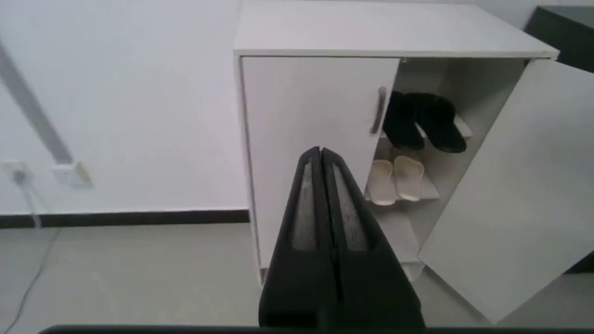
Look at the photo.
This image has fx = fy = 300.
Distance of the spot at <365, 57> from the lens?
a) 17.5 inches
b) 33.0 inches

a) 17.5 inches

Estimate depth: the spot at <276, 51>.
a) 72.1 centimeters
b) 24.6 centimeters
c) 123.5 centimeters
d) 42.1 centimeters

d) 42.1 centimeters

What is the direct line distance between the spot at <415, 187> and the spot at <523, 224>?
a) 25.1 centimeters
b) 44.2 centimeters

a) 25.1 centimeters

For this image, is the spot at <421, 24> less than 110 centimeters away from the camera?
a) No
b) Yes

b) Yes

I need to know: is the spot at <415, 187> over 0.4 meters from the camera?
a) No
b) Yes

b) Yes

